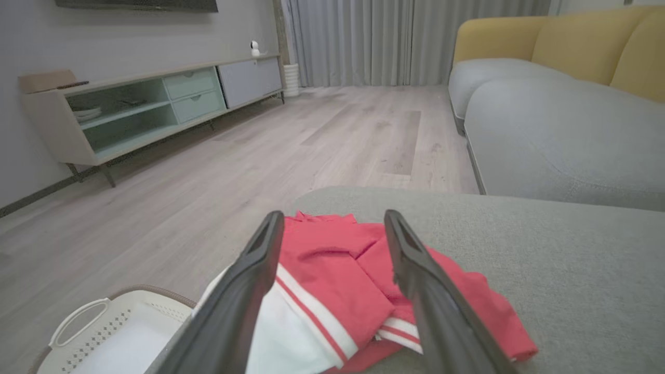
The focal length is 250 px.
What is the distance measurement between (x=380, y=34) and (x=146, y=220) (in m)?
3.298

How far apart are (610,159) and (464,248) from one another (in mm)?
454

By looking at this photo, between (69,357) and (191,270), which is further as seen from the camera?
(191,270)

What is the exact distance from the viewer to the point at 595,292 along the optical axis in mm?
200

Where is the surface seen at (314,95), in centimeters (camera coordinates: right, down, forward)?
(-22.4, -126.6, 312.4)

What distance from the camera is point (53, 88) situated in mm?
1129

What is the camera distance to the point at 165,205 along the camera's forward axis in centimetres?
112.5

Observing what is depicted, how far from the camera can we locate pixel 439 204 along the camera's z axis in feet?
1.128

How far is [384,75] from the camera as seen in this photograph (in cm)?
335.1

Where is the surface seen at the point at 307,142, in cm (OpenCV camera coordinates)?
(-16.9, -37.1, 168.9)

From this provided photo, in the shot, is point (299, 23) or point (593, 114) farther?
point (299, 23)

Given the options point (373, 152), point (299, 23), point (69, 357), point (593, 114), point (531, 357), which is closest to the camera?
point (531, 357)

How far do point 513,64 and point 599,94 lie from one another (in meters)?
1.054

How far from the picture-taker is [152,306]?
53.7 centimetres

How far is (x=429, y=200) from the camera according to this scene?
1.164 feet

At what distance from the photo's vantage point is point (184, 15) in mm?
1899

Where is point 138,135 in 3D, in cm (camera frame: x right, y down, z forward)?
(-118.1, -38.4, 150.8)

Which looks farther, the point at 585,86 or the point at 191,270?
the point at 585,86

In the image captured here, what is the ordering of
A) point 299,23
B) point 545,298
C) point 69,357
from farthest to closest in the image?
point 299,23
point 69,357
point 545,298

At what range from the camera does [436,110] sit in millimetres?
2133

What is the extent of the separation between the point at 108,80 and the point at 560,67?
2654 millimetres

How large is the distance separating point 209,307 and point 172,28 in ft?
8.090

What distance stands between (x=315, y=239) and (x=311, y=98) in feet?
9.832
